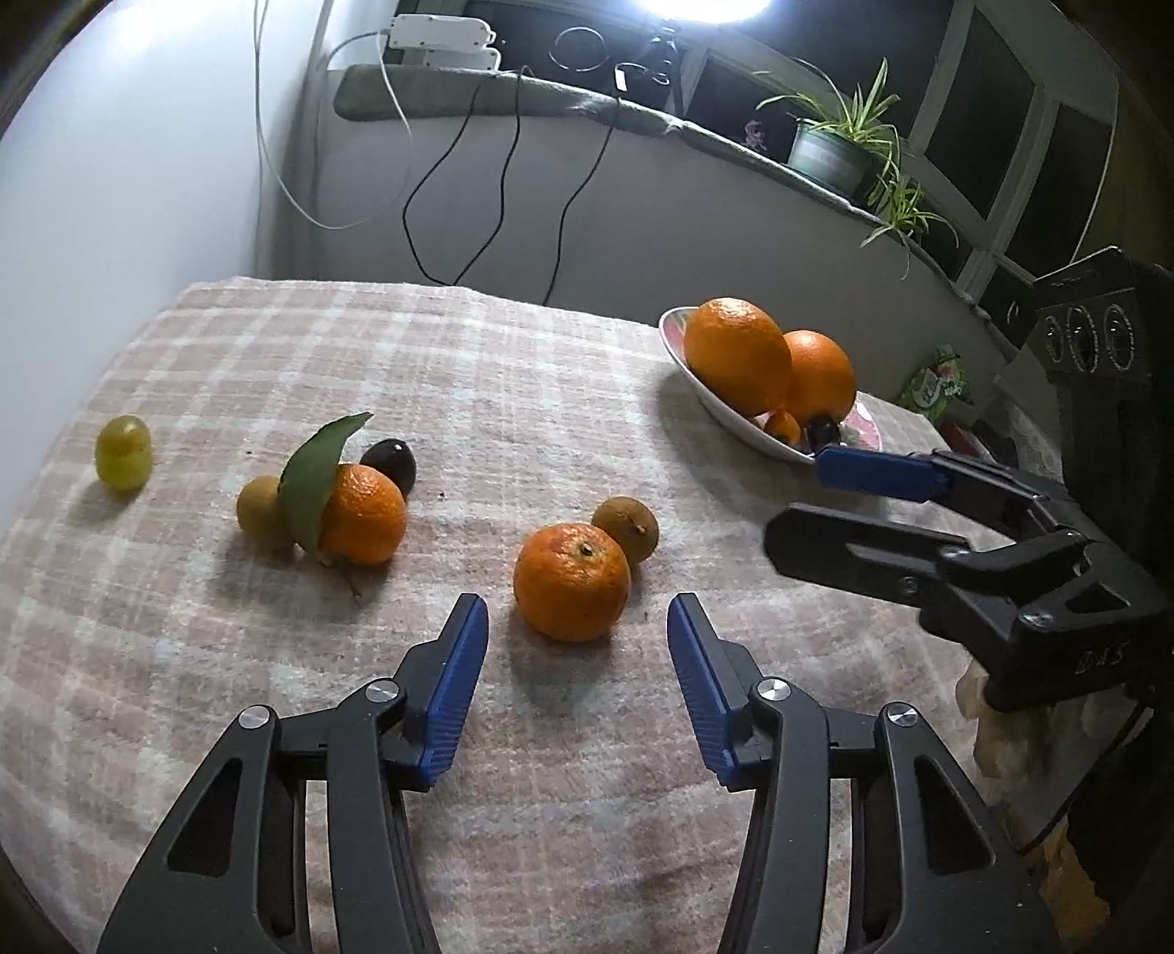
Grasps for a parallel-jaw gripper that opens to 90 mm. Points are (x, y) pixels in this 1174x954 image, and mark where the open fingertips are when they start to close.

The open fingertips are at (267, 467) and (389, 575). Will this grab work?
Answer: Yes

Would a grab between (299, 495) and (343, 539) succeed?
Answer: No

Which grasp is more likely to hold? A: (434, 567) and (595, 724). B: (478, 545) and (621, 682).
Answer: B

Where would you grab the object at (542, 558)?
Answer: [[485, 559], [642, 633]]

